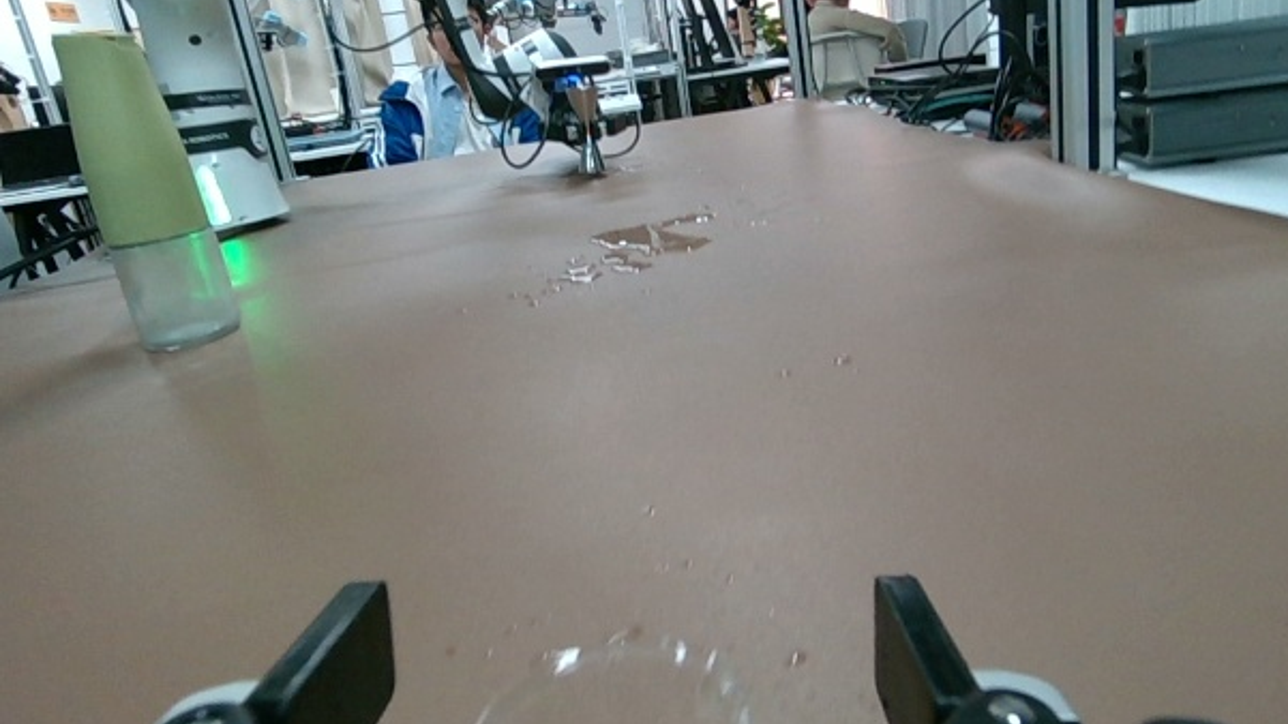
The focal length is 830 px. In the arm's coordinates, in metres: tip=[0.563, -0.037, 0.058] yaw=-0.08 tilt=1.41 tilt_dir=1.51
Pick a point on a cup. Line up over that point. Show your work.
Cup: pixel (622, 720)
Going straight down, the gripper lands: below the image
Gap right in the image ≈ -0.016 m
Gap up in the image ≈ 0.039 m
Image right, in the arm's axes = (cos(yaw), sin(yaw)) = (cos(-0.08), sin(-0.08)) = (0.997, -0.080)
Image up, in the arm's axes = (-sin(yaw), cos(yaw)) = (0.080, 0.997)
Move = gap right · image right + gap up · image up = -0.016 · (0.997, -0.080) + 0.039 · (0.080, 0.997) = (-0.013, 0.040) m
Target = tip + move = (0.563, -0.037) + (-0.013, 0.040) = (0.550, 0.003) m
Distance to move = √((-0.013)² + 0.040²) = 0.042 m
Lined up before moving (within 0.02 m)? 0.042 ≥ 0.02, so no
